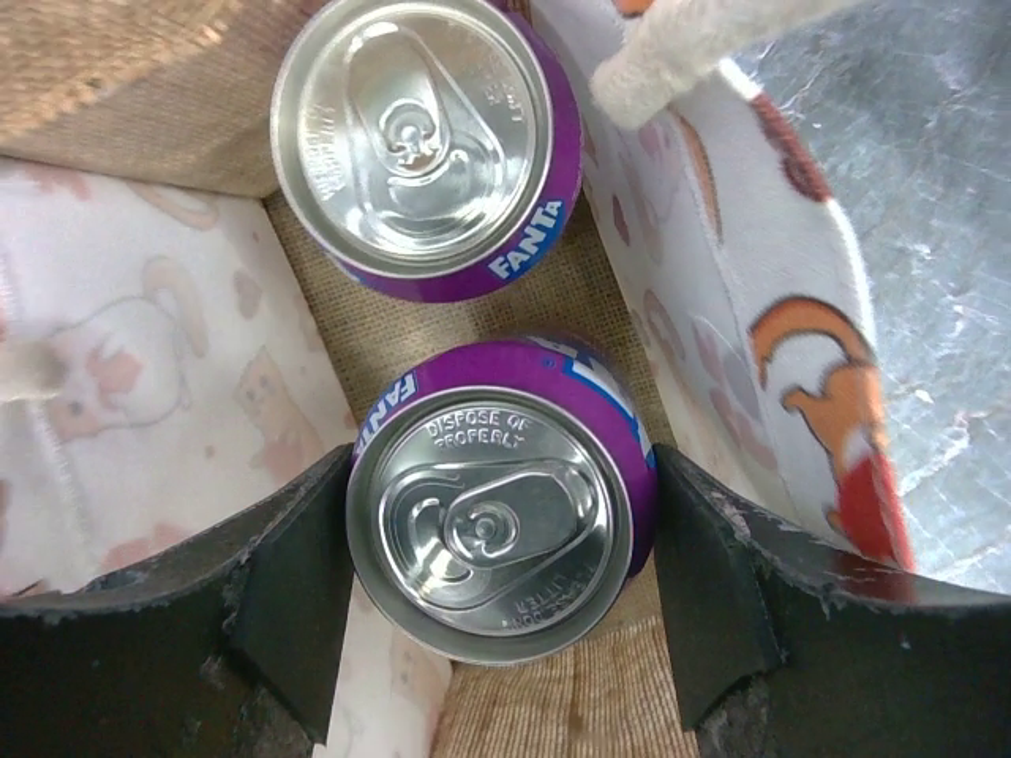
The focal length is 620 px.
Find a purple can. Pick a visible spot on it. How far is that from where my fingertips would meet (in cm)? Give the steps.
Where the fingertips would meet: pixel (505, 457), depth ≈ 14.9 cm
Purple can: pixel (427, 138), depth ≈ 11.5 cm
Ahead = object depth - fingertip depth = 11.5 - 14.9 = -3.4 cm
Right of the fingertips ≈ -1.4 cm
Down from the fingertips ≈ -6.4 cm
Straight-line distance = √(ahead² + right² + down²) = √((-3.4)² + (-1.4)² + (-6.4)²) = 7.4 cm
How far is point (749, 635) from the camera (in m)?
0.079
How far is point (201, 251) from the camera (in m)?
0.178
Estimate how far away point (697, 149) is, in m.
0.094
